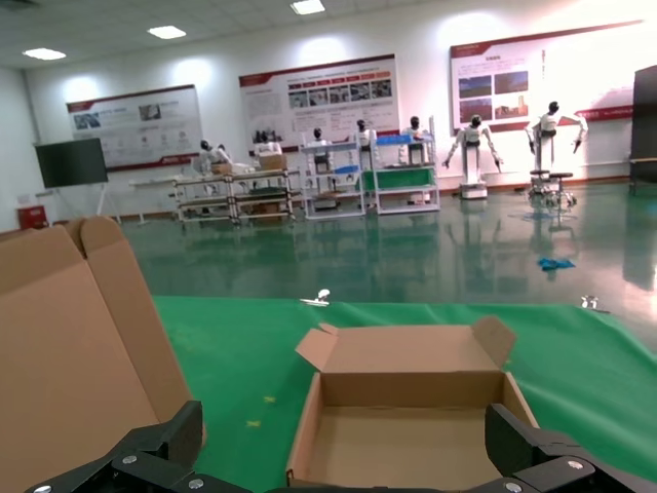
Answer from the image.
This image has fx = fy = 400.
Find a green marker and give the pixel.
This photo doesn't show any green marker.
